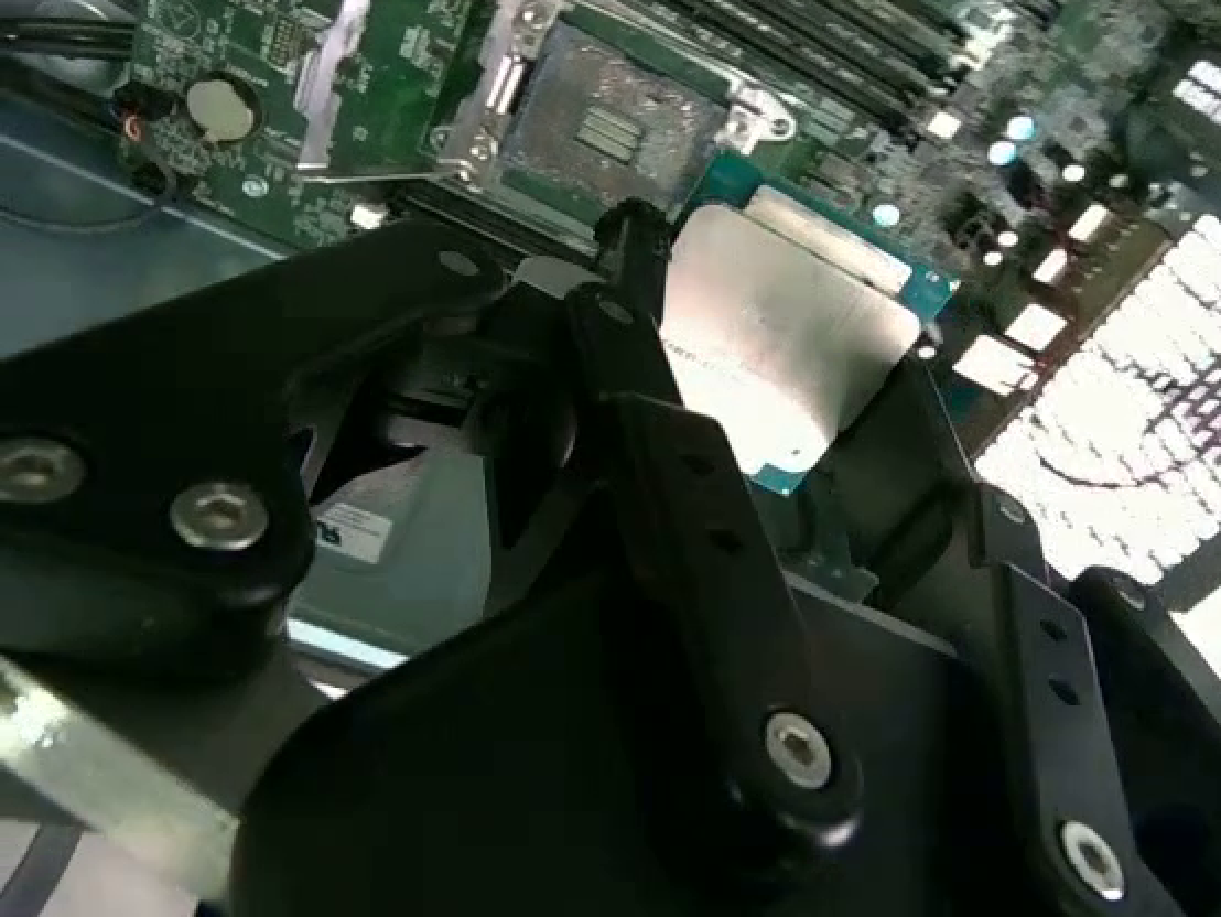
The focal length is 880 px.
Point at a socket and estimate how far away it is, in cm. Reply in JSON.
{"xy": [604, 124], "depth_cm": 28.1}
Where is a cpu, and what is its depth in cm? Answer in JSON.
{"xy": [783, 336], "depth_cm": 15.1}
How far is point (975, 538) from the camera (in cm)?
11.4
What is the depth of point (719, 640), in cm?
6.9
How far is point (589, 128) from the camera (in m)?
0.282
